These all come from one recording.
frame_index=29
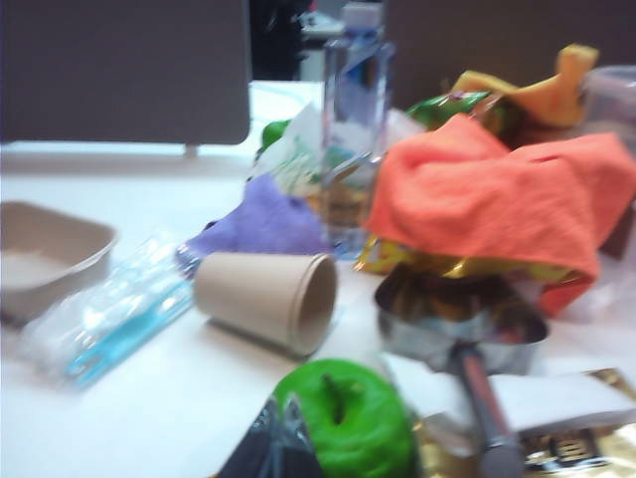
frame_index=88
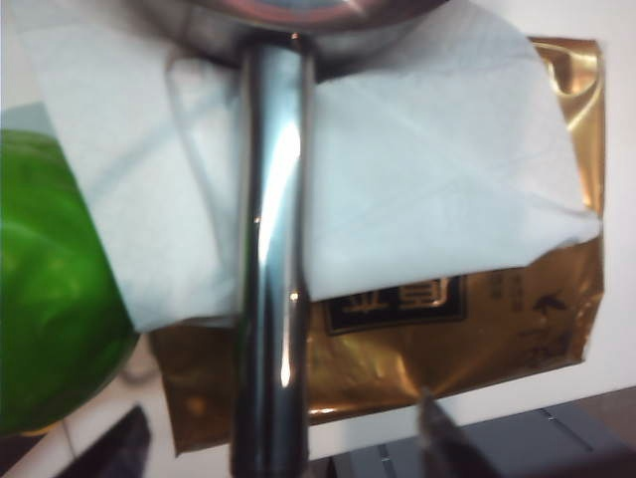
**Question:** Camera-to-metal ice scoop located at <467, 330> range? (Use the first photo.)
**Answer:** 13.0 inches

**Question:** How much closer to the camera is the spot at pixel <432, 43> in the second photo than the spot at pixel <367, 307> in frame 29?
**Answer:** 10.2 inches

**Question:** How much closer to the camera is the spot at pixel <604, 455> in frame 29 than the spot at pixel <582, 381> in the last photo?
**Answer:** 1.6 inches

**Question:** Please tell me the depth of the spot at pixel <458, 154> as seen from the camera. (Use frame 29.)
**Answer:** 16.3 inches

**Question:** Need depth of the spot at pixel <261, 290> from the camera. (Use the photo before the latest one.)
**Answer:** 12.2 inches

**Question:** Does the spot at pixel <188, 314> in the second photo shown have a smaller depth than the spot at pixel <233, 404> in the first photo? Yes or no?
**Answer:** yes

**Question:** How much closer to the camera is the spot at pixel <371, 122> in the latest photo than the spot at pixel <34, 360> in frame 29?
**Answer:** 7.0 inches

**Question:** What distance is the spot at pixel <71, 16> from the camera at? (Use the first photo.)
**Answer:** 22.8 inches

